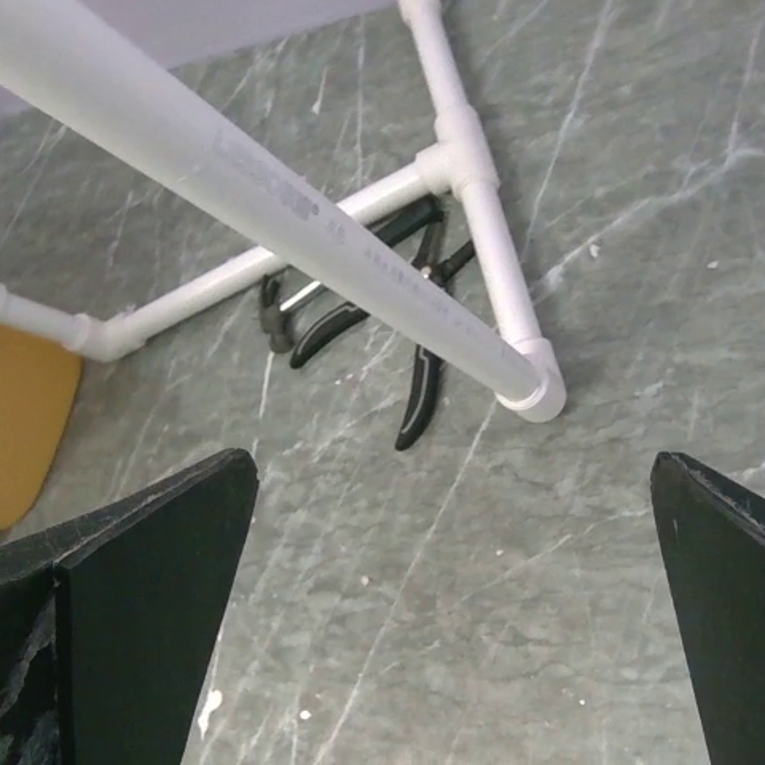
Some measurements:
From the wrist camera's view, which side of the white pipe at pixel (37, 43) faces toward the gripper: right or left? Right
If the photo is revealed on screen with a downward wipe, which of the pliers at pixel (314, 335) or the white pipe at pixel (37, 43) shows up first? The white pipe
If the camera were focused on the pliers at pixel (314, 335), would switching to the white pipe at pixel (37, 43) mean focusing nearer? Yes
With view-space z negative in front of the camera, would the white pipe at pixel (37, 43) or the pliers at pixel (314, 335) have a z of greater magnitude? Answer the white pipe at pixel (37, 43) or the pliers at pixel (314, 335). The pliers
